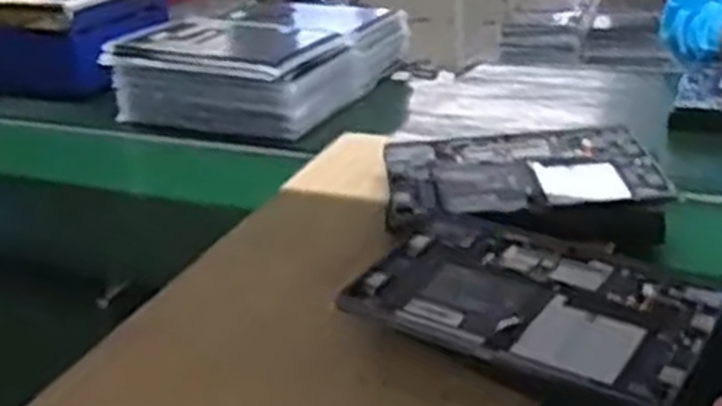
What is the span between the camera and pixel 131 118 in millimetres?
1258

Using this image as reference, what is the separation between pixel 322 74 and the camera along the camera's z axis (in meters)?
1.189

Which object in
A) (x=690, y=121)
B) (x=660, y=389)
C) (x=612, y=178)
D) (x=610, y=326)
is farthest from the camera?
(x=690, y=121)

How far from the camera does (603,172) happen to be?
90.6 cm

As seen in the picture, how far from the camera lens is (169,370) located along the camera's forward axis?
70.1 cm

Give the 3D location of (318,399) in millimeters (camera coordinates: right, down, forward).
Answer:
(-29, 134, 659)

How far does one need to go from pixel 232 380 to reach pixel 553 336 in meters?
0.229

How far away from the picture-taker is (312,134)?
3.826 ft

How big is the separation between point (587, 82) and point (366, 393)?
72.9 centimetres

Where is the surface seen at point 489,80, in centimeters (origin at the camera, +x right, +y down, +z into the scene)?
(17.5, -16.6, 130.2)

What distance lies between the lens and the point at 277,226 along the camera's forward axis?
0.869 metres

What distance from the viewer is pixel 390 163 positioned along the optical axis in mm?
956

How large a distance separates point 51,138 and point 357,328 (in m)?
0.759

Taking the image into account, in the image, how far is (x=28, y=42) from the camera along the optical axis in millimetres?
1387

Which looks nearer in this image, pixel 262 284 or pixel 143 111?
pixel 262 284

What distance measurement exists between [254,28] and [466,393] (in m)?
0.765

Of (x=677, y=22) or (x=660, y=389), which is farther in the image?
(x=677, y=22)

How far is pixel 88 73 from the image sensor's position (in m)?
1.319

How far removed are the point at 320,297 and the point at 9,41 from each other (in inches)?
34.88

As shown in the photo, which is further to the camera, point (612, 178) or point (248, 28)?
point (248, 28)

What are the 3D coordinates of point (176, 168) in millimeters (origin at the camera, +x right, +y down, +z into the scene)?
(-243, -46, 1271)

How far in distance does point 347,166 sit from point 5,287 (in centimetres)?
46.0

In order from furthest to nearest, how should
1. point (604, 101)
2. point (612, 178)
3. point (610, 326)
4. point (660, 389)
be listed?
point (604, 101), point (612, 178), point (610, 326), point (660, 389)
